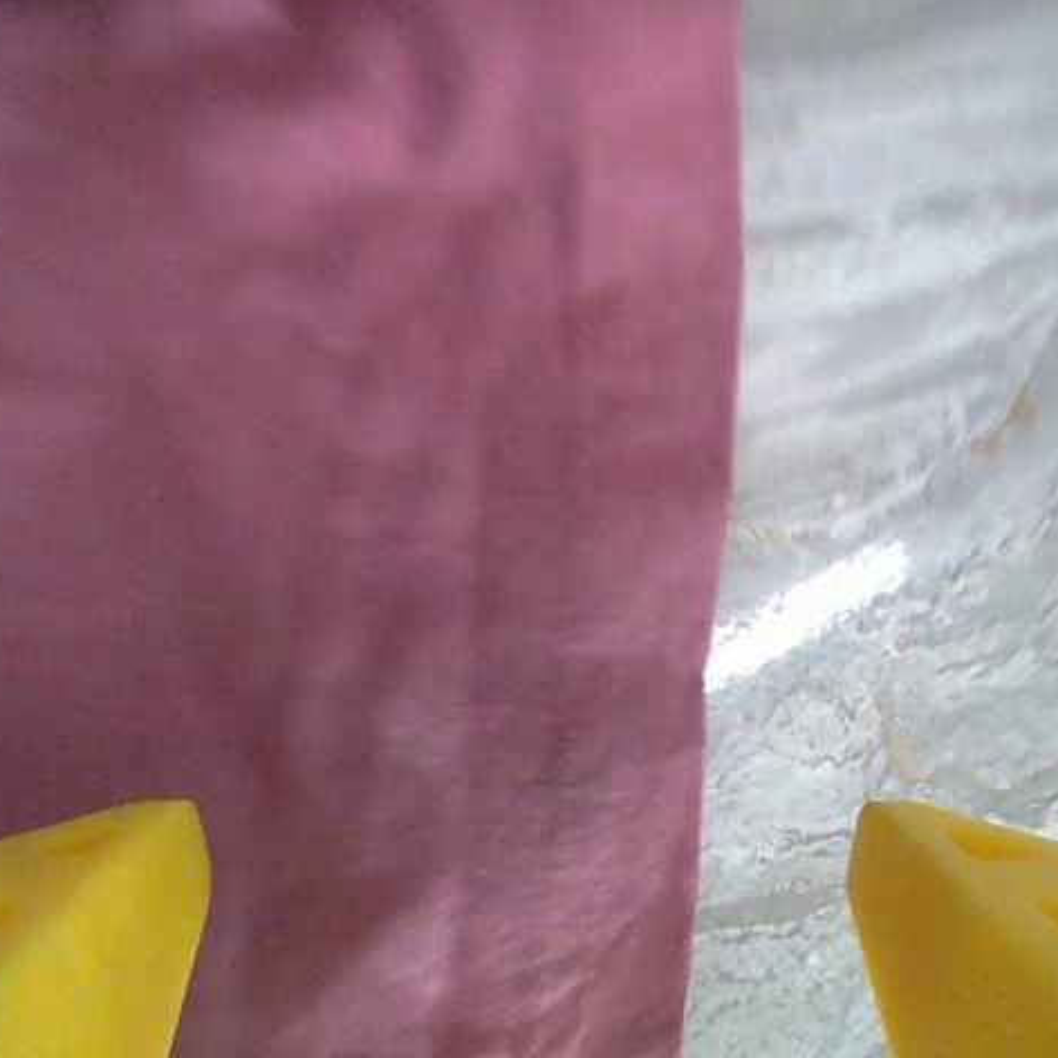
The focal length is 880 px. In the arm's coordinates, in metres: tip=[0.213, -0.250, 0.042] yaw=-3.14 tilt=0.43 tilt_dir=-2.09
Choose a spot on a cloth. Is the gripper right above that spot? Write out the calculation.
Cloth: pixel (263, 339)
Where the gripper would land: (483, 764)
Error right in the image ≈ -0.027 m
Error up in the image ≈ 0.056 m
Image right, in the arm's axes = (cos(yaw), sin(yaw)) = (cos(-3.14), sin(-3.14)) = (-1.000, -0.002)
Image up, in the arm's axes = (-sin(yaw), cos(yaw)) = (0.002, -1.000)
Move = error right · image right + error up · image up = -0.027 · (-1.000, -0.002) + 0.056 · (0.002, -1.000) = (0.027, -0.056) m
New position = tip + move = (0.213, -0.250) + (0.027, -0.056) = (0.240, -0.306) m
Distance to move = √(0.027² + (-0.056)²) = 0.062 m
Lined up (within 0.02 m)? 0.062 ≥ 0.02, so no
